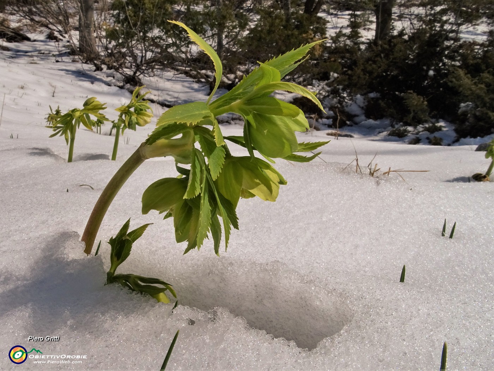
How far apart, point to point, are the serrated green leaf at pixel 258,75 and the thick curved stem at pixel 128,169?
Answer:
~105 millimeters
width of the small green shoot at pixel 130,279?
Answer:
~52 millimeters
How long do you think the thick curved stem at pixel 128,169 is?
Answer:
~98 millimeters
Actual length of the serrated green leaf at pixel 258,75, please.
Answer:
~75 millimeters
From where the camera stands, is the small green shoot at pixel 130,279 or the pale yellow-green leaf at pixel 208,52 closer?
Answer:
The pale yellow-green leaf
